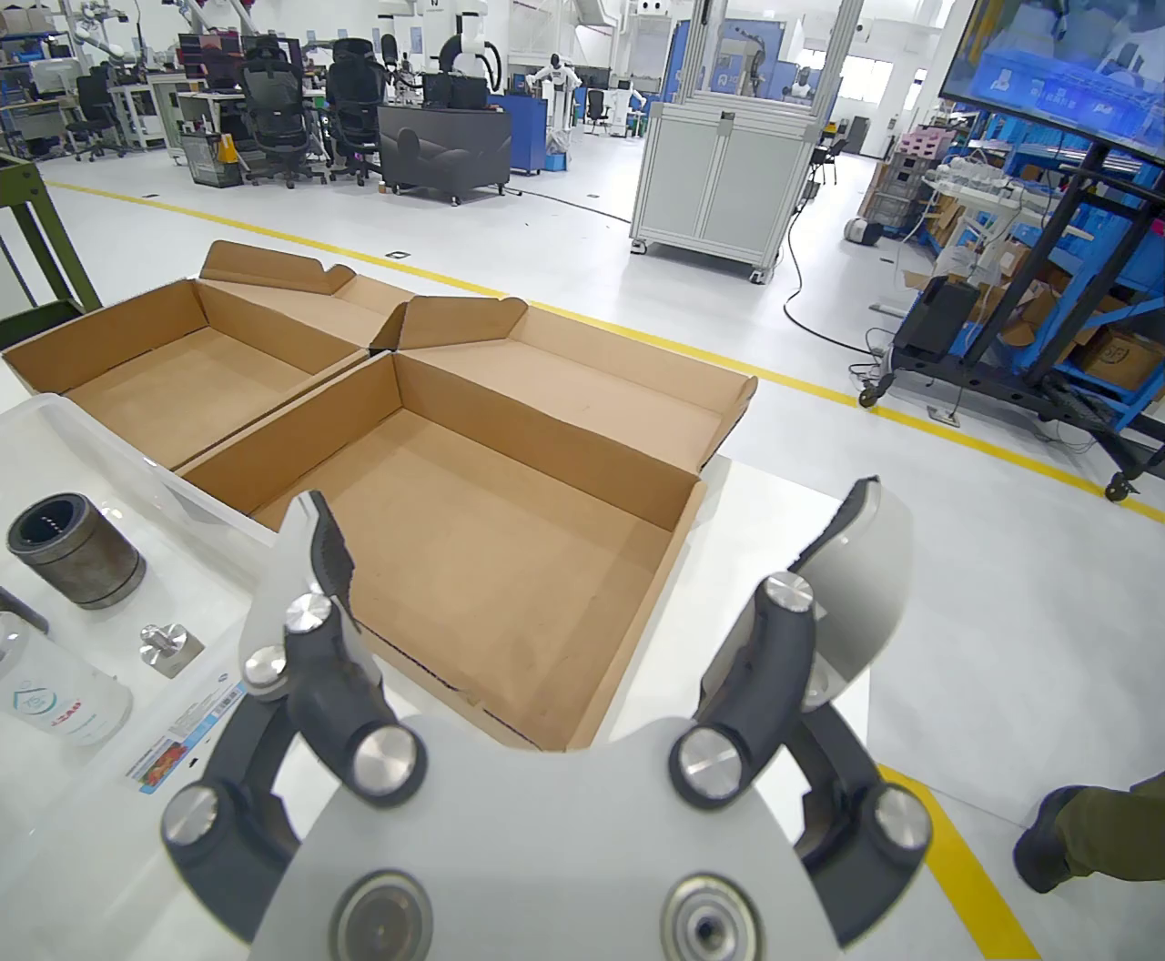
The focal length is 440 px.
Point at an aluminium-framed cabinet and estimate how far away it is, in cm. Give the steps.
Pixel: (719, 174)
Opposite edges: (662, 101), (815, 145)
Span in the image = sqrt((815 - 662)^2 + (145 - 101)^2) = 159 px
Actual span ≈ 79.0 cm
Depth = focal length * actual span / span in the image = 440 * 79.0 / 159 = 218.6 cm
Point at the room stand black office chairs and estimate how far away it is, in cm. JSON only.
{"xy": [274, 100], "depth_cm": 319.6}
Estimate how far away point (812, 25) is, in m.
2.67
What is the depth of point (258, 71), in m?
3.07
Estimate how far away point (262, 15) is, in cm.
423.7
